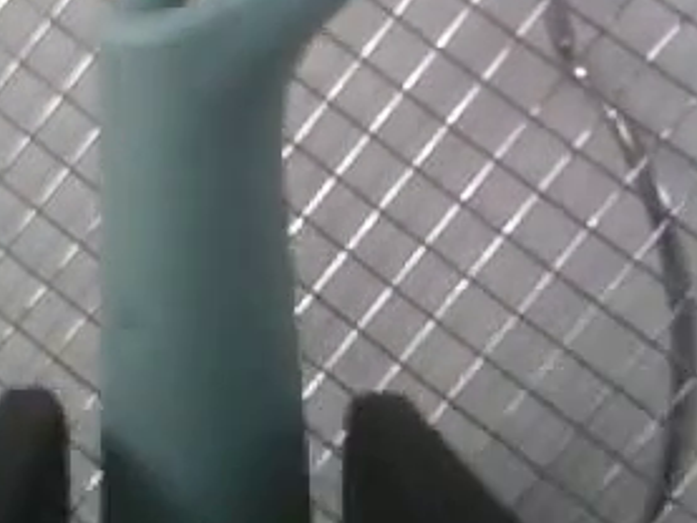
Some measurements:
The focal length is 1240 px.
The range from the camera to the spot at 471,6 is 14.9 cm.
For the spot at 537,46 versus the spot at 393,436, closer to the camera is the spot at 393,436.
The camera is separated from the spot at 695,368 by 15.0 cm.
The distance from the camera to the spot at 640,172 comes out to 14.9 cm.
The direct distance between the spot at 537,46 and the spot at 695,406 works out to 4.5 cm.
The spot at 622,202 sits 15.0 cm from the camera.
